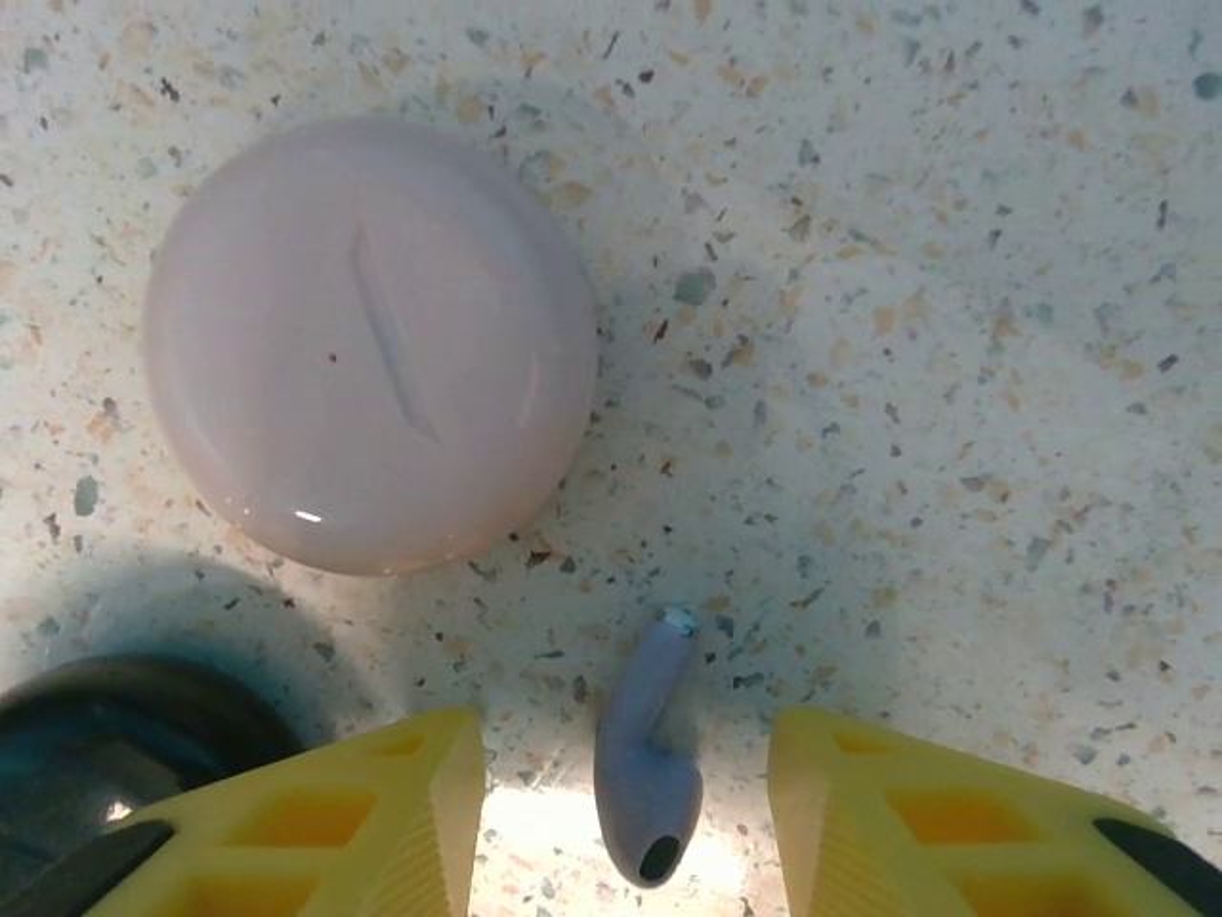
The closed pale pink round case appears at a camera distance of 0.076 metres.
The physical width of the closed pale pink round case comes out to 0.049 metres.
